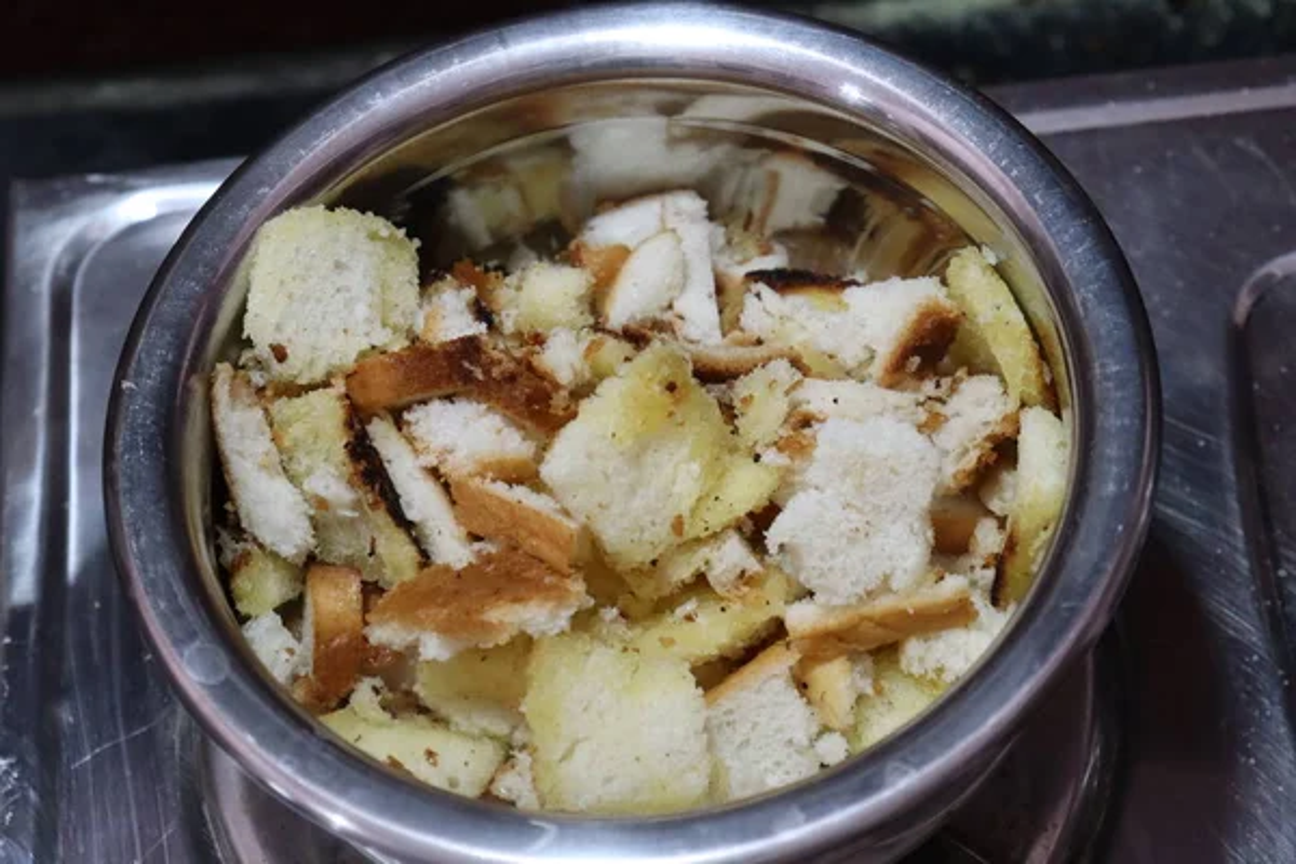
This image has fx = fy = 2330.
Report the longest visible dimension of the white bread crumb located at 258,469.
0.039 m
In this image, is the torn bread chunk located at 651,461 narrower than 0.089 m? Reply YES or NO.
YES
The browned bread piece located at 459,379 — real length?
0.040 m
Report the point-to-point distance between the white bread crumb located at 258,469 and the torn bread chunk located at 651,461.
0.072 m
